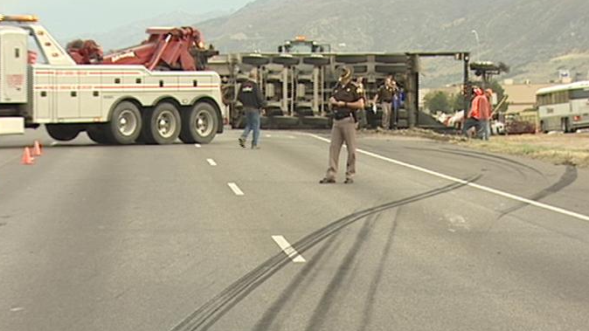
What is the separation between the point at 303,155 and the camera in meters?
24.8

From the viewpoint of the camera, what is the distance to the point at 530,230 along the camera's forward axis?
1247 cm

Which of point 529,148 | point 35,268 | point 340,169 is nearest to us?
point 35,268

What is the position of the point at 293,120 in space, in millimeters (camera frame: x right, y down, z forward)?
(-49, -1684, 40281)

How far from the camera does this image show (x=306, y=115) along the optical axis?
40.1 meters

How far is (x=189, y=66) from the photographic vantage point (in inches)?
1262

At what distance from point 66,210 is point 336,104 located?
5269 millimetres

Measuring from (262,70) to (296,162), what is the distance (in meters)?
17.6

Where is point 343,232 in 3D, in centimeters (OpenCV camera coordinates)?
(57, 77, 1222)

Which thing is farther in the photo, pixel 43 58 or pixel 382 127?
pixel 382 127

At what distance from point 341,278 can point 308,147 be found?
18.4 meters

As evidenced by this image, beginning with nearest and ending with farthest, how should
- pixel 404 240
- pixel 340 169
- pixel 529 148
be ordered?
1. pixel 404 240
2. pixel 340 169
3. pixel 529 148

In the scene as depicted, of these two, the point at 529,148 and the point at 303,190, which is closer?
the point at 303,190

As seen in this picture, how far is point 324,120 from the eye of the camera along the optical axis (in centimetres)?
3976

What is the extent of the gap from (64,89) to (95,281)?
1890 centimetres

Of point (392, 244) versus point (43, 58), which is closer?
point (392, 244)

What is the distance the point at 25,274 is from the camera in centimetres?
958

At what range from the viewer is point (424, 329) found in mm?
7463

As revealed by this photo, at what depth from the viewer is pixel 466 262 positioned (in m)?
10.3

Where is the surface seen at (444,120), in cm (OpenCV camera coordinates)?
(856, -255, 6076)

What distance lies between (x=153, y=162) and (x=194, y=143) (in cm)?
699

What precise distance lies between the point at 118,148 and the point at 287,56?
13.1 metres

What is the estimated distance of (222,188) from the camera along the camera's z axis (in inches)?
679
